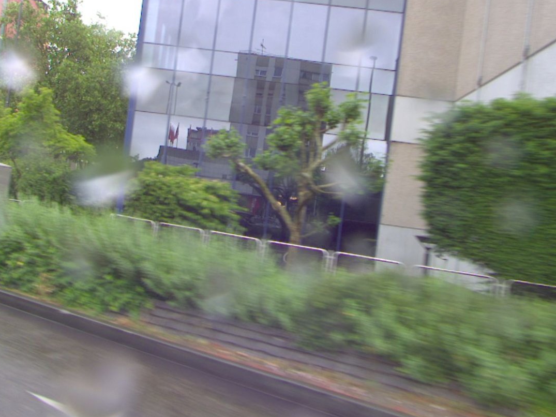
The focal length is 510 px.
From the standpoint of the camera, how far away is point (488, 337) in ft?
15.5

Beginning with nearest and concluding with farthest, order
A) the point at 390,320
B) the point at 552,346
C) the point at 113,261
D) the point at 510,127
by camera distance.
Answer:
the point at 552,346, the point at 390,320, the point at 113,261, the point at 510,127

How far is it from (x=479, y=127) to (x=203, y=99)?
12.4 metres

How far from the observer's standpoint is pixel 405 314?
545cm

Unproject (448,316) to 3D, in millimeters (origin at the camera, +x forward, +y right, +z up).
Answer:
(5087, 1635, -1004)

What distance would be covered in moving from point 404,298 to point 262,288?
1.55 meters

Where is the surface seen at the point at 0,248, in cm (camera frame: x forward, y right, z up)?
(713, -405, -56)

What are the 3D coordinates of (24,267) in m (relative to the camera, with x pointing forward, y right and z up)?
(6.84, -3.55, -0.79)

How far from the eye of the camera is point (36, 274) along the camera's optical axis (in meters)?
6.70

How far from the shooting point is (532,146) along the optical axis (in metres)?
8.52

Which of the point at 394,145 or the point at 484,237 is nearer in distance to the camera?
the point at 484,237

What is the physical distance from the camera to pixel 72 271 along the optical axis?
256 inches

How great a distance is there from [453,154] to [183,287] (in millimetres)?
5533

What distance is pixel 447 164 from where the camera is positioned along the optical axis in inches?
363

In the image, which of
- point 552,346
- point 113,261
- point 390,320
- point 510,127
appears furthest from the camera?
point 510,127

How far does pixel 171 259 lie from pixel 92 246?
1.22 m

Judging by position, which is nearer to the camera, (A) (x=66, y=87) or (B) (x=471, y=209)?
(B) (x=471, y=209)

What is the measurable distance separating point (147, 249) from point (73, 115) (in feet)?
105

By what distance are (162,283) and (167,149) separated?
45.5 feet

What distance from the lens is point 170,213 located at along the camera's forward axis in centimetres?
1266

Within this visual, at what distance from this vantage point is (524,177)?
340 inches

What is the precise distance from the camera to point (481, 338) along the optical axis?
4.87 metres

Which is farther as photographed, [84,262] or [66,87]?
[66,87]
